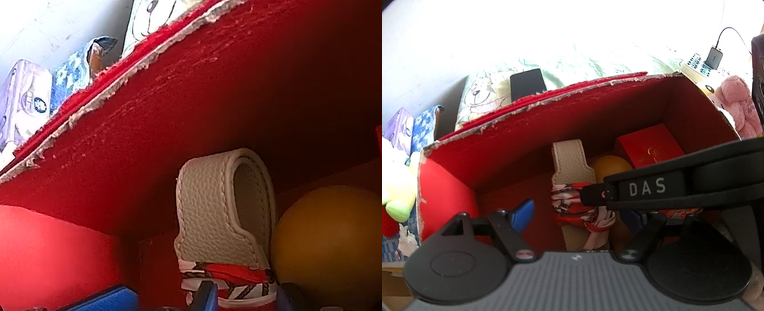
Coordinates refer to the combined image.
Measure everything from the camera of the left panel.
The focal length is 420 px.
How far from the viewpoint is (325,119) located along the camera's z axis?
0.166m

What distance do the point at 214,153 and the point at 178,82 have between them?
46 millimetres

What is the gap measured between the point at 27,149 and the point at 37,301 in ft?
0.335

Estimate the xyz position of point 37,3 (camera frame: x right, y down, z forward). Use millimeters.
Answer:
(-246, -238, 606)

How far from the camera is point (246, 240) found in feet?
0.541

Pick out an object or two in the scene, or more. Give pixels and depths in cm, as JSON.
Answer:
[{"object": "scarf-wrapped strap", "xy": [224, 217], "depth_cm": 17.0}]

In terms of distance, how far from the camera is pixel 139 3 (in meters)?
0.474

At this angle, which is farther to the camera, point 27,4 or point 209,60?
point 27,4

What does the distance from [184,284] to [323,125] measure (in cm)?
9.4

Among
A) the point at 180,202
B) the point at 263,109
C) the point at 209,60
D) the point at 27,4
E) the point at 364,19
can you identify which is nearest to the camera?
the point at 364,19

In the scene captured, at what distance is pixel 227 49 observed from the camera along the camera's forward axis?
136mm

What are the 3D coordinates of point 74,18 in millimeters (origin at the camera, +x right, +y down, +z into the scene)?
(-191, -219, 638)

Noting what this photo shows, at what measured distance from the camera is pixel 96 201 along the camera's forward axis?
0.242 meters

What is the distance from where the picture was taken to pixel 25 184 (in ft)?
0.720

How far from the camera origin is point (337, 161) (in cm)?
19.2

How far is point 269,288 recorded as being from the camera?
16.3 cm

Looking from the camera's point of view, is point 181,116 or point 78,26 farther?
point 78,26

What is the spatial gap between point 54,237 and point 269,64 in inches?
7.45
